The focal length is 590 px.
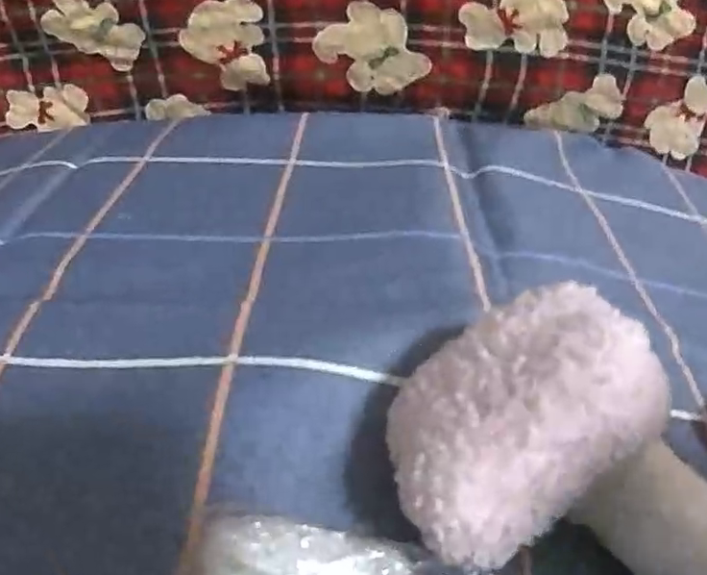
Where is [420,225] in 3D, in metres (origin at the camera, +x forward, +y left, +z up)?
(0.278, -0.032, 0.030)

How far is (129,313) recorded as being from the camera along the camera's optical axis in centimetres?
21.3

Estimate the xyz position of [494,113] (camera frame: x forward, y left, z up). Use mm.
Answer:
(415, -104, 132)

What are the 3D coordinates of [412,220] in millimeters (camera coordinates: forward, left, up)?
(283, -29, 33)

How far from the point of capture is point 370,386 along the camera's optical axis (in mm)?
186

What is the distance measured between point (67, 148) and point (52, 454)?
0.28 m

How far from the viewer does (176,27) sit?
363 mm

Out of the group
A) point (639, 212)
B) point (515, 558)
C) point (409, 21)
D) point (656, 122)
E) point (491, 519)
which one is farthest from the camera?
point (656, 122)

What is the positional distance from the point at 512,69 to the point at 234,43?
187 millimetres

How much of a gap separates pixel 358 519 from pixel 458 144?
27.8 cm

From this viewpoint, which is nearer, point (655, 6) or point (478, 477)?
point (478, 477)

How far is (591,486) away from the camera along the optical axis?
12.2 cm

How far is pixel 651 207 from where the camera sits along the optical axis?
1.119ft

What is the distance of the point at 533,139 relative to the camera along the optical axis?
388 mm

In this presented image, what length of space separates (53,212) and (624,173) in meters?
0.36

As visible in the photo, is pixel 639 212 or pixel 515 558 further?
pixel 639 212

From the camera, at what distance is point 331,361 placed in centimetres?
19.4

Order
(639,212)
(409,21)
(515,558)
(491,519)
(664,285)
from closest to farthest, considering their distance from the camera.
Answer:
1. (491,519)
2. (515,558)
3. (664,285)
4. (639,212)
5. (409,21)

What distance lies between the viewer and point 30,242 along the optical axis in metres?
0.26

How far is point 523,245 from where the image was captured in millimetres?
275

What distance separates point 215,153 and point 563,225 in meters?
0.20

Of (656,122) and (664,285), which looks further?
(656,122)

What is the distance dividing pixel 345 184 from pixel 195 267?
0.11 metres
